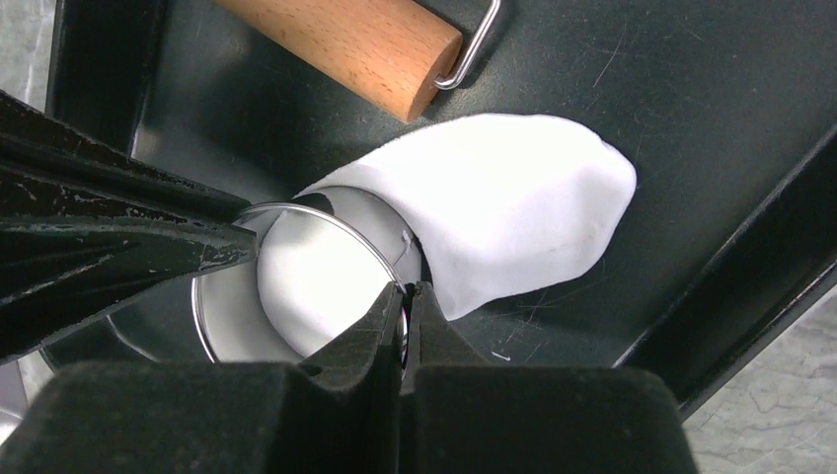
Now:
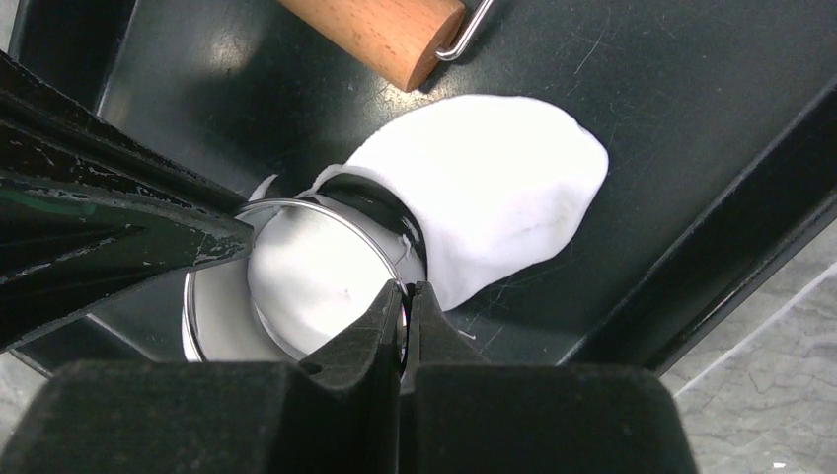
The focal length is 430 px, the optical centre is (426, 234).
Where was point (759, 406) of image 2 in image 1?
[762, 426]
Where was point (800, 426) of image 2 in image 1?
[807, 447]
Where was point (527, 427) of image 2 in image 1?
on the gripper
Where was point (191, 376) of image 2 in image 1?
on the gripper
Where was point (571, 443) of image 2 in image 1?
on the gripper
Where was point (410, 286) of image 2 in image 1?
on the gripper
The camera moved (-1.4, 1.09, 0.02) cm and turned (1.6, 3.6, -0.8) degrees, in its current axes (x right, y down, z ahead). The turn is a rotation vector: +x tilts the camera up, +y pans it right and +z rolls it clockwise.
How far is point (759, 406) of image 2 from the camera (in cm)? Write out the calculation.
Match in image 1: (762, 426)
Lens distortion: small
Without the rotation = (762, 426) rotated by (-1.6, -3.6, 0.8) degrees = (722, 436)
Parallax in x = 722 - 759 = -37 px
Pixels from centre = 722 - 426 = 296 px
Depth = (focal length * move right - pixels from centre * move ahead) / parallax = (430 * (-1.4) - 296 * 0.02) / (-37) = (-602 - 5.92) / (-37) = -607.92 / (-37) = 16.4 cm
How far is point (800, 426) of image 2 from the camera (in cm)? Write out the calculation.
Match in image 1: (807, 447)
Lens distortion: small
Without the rotation = (807, 447) rotated by (-1.6, -3.6, 0.8) degrees = (763, 456)
Parallax in x = 763 - 800 = -37 px
Pixels from centre = 763 - 426 = 337 px
Depth = (focal length * move right - pixels from centre * move ahead) / parallax = (430 * (-1.4) - 337 * 0.02) / (-37) = (-602 - 6.74) / (-37) = -608.74 / (-37) = 16.5 cm
